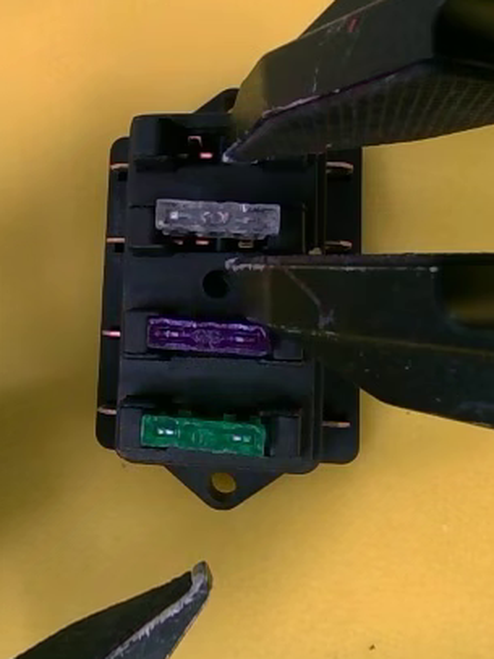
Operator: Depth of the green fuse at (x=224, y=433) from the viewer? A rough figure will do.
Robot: About 4 inches
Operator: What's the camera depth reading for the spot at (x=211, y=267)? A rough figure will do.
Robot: About 5 inches
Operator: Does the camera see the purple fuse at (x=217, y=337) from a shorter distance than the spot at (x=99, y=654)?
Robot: No
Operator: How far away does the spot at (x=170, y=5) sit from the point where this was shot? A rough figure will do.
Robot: About 5 inches
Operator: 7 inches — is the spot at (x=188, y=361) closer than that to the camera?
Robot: Yes
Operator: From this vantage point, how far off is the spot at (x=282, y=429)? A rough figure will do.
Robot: About 4 inches
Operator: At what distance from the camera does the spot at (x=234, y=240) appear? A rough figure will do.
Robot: About 5 inches
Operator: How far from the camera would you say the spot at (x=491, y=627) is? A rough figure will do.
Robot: About 5 inches
